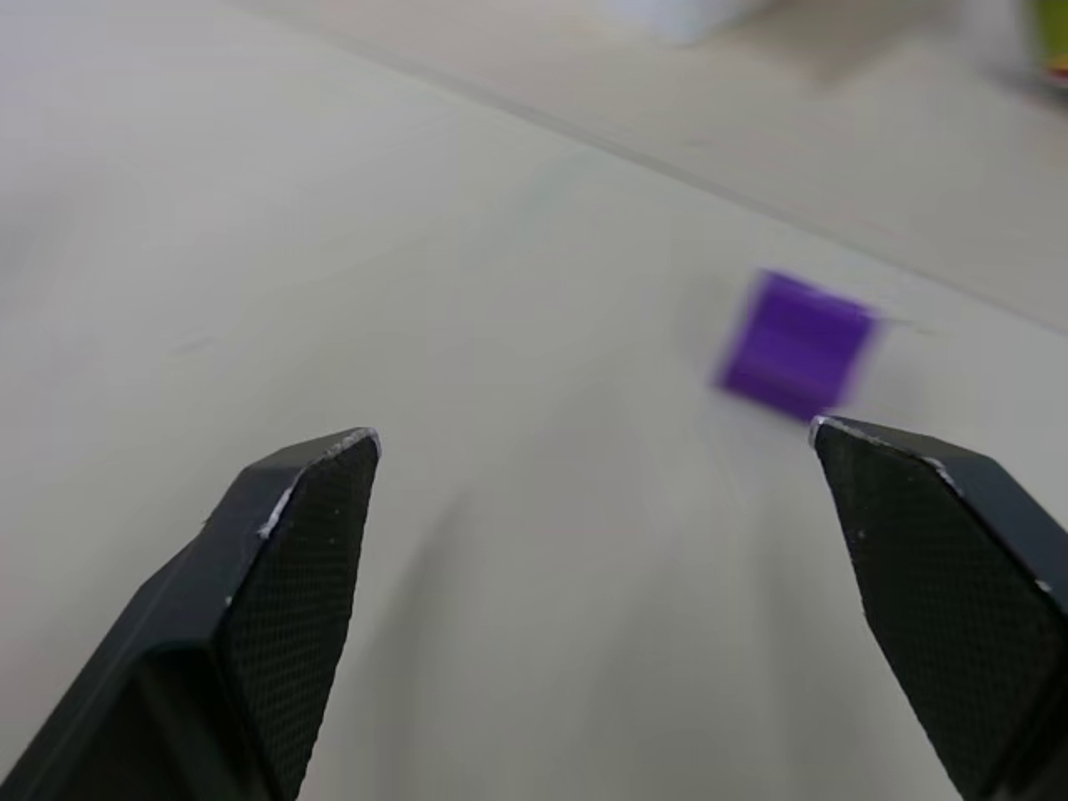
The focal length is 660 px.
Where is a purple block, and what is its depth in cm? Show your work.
Pixel: (798, 341)
Endpoints: (773, 409), (823, 290)
Size in pixels = sqrt((823 - 773)^2 + (409 - 290)^2) = 129 px
Actual size: about 3.3 cm
Distance from the camera = focal length * actual size / size in pixels = 660 * 3.3 / 129 = 16.9 cm
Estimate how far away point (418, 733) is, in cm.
10.8
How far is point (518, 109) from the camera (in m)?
0.245
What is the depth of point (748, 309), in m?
0.180
